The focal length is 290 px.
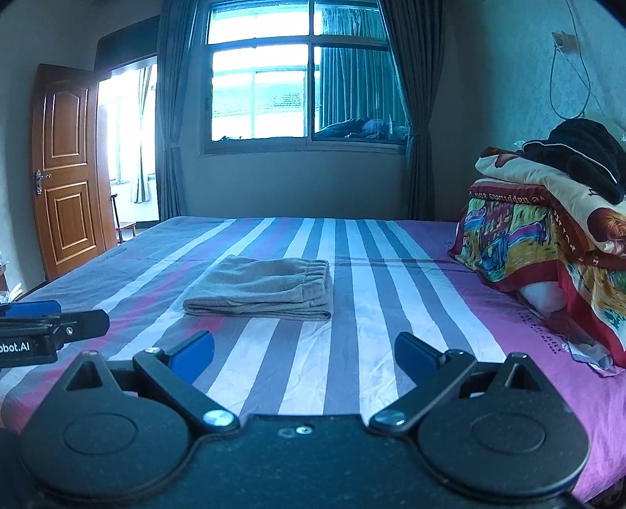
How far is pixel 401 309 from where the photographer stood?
533mm

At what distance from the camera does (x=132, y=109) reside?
2.358 m

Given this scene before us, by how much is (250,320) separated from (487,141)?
1.903 metres

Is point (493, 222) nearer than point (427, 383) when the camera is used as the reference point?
No

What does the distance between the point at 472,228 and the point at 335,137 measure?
4.905 ft

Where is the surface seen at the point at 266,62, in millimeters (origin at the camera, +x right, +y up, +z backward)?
(-417, 1666, -1918)

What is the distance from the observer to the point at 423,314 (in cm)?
52.0

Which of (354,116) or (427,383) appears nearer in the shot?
(427,383)

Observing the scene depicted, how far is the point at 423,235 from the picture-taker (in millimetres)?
1163

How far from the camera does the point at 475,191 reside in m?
0.885

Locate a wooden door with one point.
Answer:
(67, 172)

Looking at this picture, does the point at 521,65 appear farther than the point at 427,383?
Yes

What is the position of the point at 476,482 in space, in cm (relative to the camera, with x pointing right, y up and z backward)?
(2.8, -3.8, -3.4)

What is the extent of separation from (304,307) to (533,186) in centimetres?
64.4

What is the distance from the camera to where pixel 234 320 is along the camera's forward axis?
18.04 inches

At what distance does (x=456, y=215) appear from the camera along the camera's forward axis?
6.627 ft

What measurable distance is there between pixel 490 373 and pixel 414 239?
108.9cm

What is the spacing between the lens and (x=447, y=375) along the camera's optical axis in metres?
0.071
